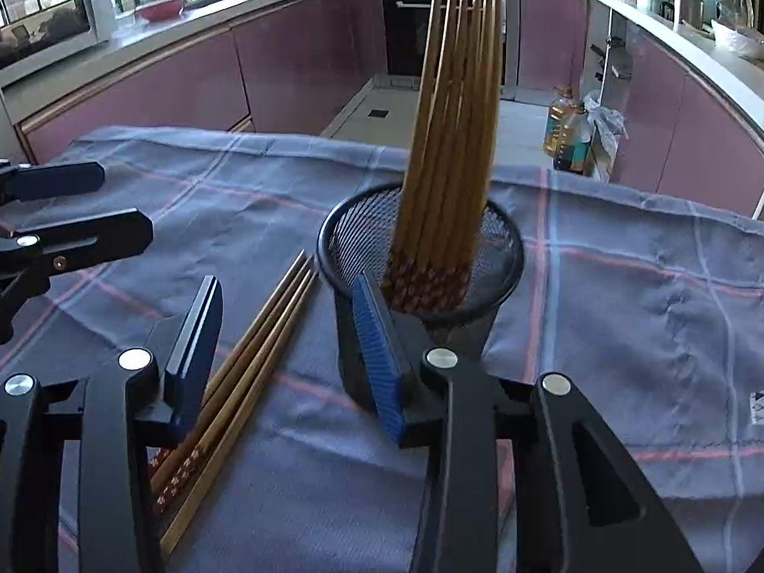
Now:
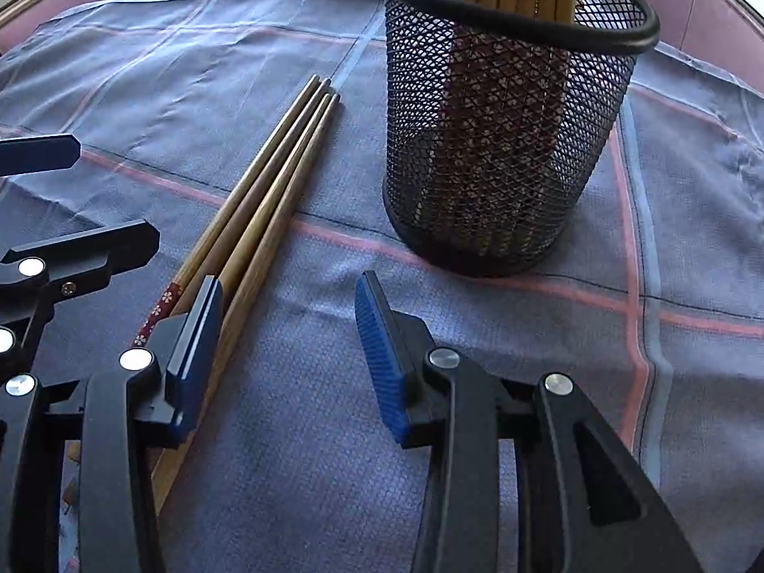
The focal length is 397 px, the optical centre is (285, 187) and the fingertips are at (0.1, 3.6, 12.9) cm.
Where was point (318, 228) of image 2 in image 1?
[291, 379]
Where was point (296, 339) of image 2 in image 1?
[271, 451]
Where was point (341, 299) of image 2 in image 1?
[301, 428]
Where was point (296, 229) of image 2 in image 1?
[276, 380]
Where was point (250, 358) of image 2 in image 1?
[239, 461]
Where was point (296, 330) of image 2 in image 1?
[271, 445]
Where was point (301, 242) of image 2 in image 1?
[278, 389]
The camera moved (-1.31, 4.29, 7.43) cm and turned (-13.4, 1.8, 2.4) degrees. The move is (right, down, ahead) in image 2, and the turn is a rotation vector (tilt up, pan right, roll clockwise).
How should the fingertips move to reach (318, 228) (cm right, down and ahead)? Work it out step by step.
In image 1: (291, 379)
Lens distortion: too large to triangulate
Estimated depth ≈ 15.5 cm
Right of the camera = (x - centre x) × depth / focal length = (318 - 285) × 15.5 / 397 = 1.3 cm
Down from the camera = (y - centre y) × depth / focal length = (228 - 187) × 15.5 / 397 = 1.6 cm
From the fingertips = (right, down, depth) - fingertips = (1.3, 1.6, 15.5) - (0.1, 3.6, 12.9) = (1.2, -2.0, 2.6) cm
Between the fingers? no
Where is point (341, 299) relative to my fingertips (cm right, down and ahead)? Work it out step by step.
In image 1: (301, 428)
Lens distortion: significant, but it mostly cancels in the depth
Without the rotation = (301, 428) rotated by (13.4, -1.8, -2.4) degrees = (295, 314)
Shift in x = 295 - 341 = -46 px
Pixels from centre = 295 - 285 = 10 px
Depth = (focal length × move right - pixels from centre × move ahead) / shift = (397 × (-1.31) - 10 × 7.43) / (-46) = (-520.07 - 74.3) / (-46) = -594.37 / (-46) = 12.9 cm
Right of the camera ≈ 1.9 cm
Down from the camera ≈ 3.8 cm
From the fingertips = (right, down, depth) - fingertips = (1.9, 3.8, 12.9) - (0.1, 3.6, 12.9) = (1.8, 0.2, 0.0) cm
Between the fingers? yes
